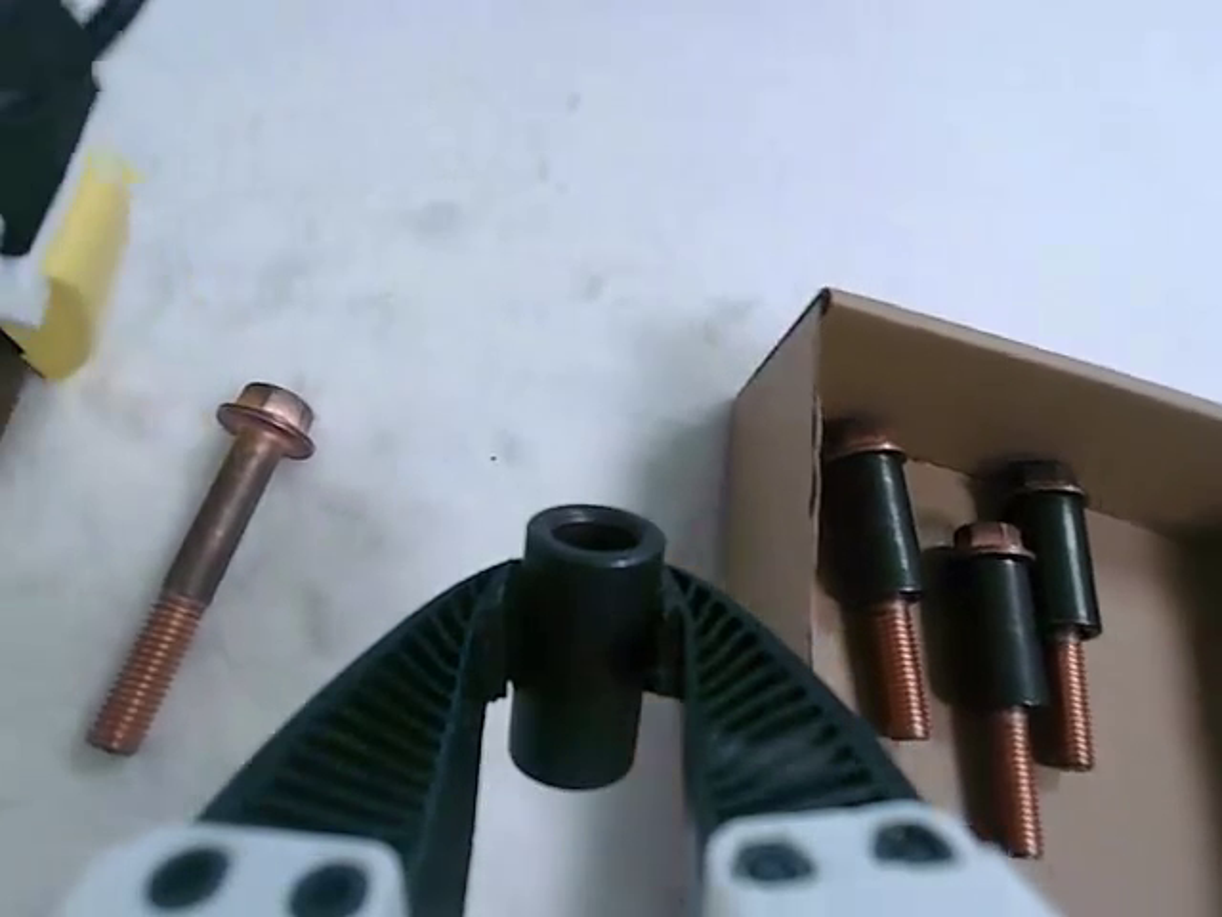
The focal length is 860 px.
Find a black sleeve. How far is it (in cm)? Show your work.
Location: (583, 669)
Edges: (592, 507), (592, 789)
Apparent size = 789 - 507 = 282 px
Physical size ≈ 4.2 cm
Depth = focal length × physical size / apparent size = 860 × 4.2 / 282 = 12.8 cm
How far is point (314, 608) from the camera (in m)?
0.178
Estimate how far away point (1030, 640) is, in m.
0.200
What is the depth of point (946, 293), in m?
0.268
